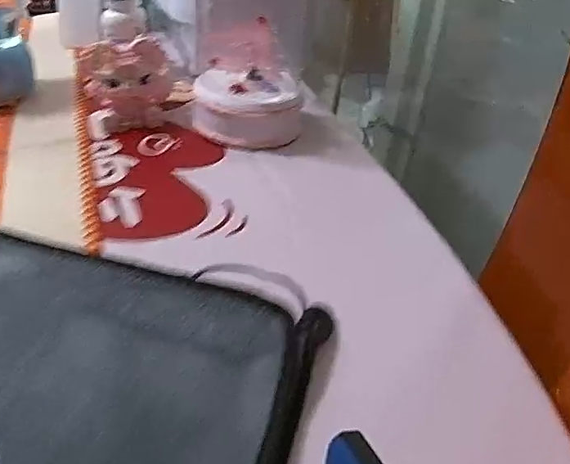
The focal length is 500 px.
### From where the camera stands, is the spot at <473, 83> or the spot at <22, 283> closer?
spot at <22, 283>

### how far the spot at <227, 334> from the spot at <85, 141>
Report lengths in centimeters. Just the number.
25.9

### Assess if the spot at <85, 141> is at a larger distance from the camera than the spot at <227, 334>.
Yep.

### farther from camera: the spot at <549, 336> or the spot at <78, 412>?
spot at <549, 336>

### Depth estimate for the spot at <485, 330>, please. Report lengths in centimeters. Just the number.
32.5

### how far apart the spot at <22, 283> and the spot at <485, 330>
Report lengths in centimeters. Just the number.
30.7

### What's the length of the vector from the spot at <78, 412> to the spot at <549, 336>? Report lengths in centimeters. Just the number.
30.4

